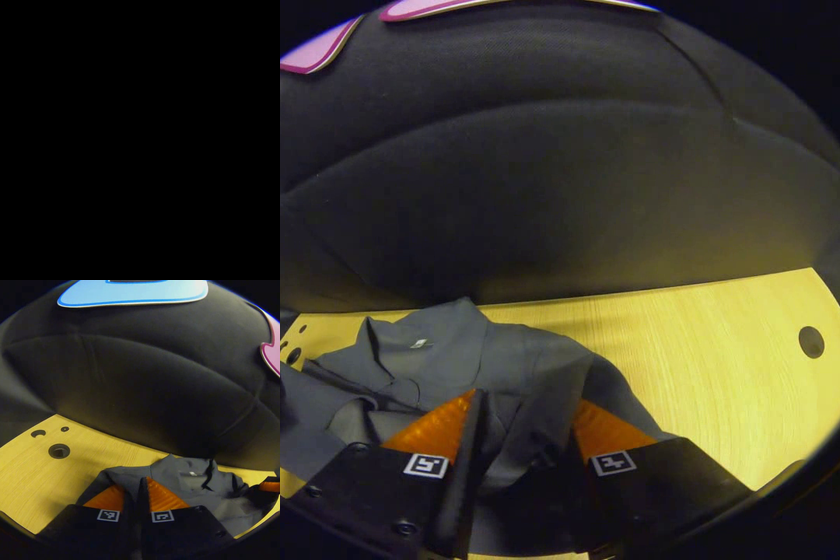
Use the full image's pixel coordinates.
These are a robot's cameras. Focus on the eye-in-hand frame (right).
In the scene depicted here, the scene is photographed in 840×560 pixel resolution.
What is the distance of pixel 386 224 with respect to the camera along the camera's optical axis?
155 mm

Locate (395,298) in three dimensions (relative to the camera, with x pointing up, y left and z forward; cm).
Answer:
(-2.7, 21.5, 27.5)

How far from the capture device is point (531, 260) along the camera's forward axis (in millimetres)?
222

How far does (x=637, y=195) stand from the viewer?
160 millimetres

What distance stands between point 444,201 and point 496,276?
11.1 centimetres

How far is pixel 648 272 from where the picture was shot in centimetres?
25.7

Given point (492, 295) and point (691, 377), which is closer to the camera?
point (691, 377)

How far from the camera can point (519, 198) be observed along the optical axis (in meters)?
0.156

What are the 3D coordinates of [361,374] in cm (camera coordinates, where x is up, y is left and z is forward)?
(-14.1, 24.9, 22.3)

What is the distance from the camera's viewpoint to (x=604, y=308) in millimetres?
288

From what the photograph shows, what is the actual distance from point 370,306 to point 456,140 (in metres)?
0.330

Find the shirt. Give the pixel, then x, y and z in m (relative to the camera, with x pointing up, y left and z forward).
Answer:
(477, 365), at (-0.100, 0.081, 0.231)

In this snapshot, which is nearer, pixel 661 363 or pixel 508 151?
pixel 508 151

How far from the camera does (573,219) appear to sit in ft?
0.586

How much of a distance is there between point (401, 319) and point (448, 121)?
0.310m

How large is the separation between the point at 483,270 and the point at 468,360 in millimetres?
110

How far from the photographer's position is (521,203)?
0.525ft

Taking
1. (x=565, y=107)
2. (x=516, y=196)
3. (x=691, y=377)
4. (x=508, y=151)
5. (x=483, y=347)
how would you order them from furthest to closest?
1. (x=483, y=347)
2. (x=691, y=377)
3. (x=516, y=196)
4. (x=508, y=151)
5. (x=565, y=107)
